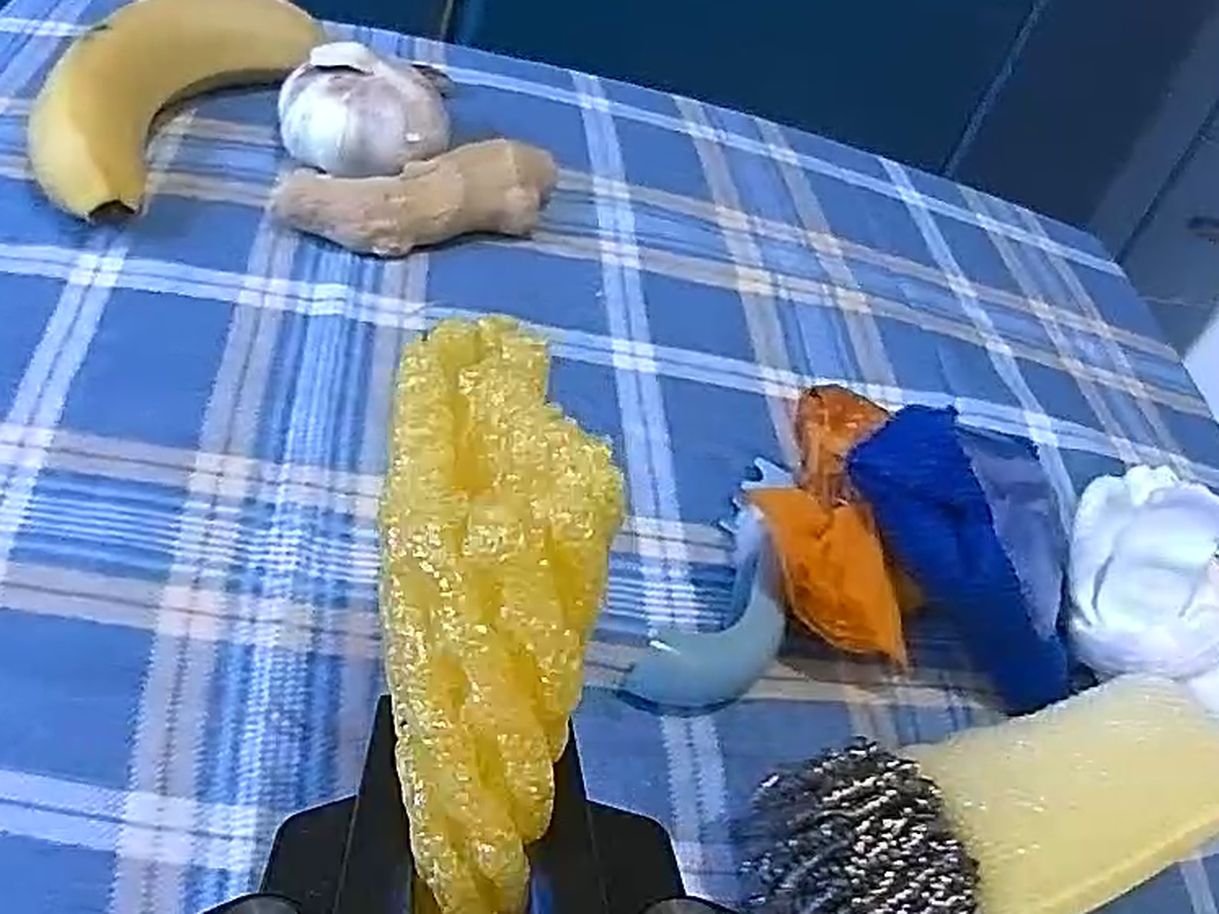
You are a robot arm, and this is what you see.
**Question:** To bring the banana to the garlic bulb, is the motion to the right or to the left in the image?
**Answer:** right

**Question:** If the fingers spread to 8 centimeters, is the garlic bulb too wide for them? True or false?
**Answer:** false

